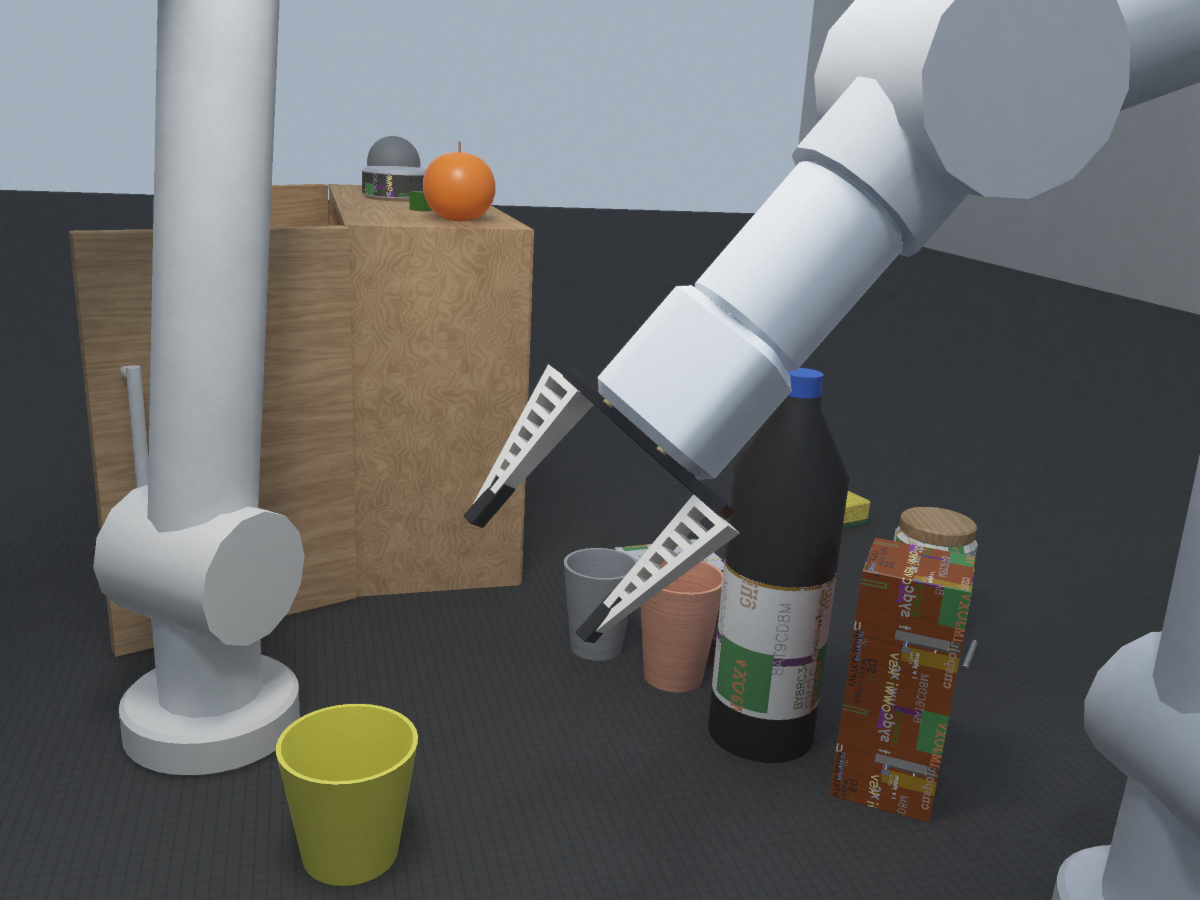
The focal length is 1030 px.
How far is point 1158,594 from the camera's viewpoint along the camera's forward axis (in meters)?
1.179

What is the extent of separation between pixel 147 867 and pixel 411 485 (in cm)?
44.7

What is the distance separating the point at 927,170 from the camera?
0.428m

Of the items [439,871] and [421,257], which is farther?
[421,257]

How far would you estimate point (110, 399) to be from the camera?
0.857m

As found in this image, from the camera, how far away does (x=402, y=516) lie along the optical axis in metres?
1.051

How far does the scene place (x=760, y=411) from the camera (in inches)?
18.12

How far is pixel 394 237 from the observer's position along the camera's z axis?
3.155 feet

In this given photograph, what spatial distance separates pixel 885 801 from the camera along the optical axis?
776mm

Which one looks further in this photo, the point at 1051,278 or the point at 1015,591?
the point at 1051,278

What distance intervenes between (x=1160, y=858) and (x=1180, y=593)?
0.531 feet

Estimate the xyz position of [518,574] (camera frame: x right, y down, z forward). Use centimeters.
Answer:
(-8.7, 13.3, 110.7)

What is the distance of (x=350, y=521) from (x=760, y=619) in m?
0.442

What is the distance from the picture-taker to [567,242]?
13.032 ft

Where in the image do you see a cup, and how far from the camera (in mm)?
(352, 812), 647 mm

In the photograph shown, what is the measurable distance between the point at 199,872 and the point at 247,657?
16.6 cm

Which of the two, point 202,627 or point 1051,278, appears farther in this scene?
point 1051,278

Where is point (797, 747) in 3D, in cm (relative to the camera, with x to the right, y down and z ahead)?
(15.9, 23.9, 83.2)
